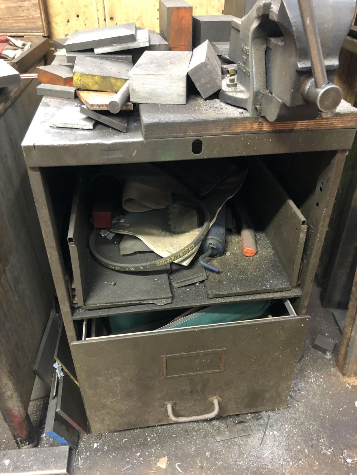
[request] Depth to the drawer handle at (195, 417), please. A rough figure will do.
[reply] 1002 mm
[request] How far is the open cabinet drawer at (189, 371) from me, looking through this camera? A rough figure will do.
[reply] 960 mm
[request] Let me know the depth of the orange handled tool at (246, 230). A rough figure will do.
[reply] 1005 mm
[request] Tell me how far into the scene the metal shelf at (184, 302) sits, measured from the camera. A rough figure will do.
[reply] 885 mm
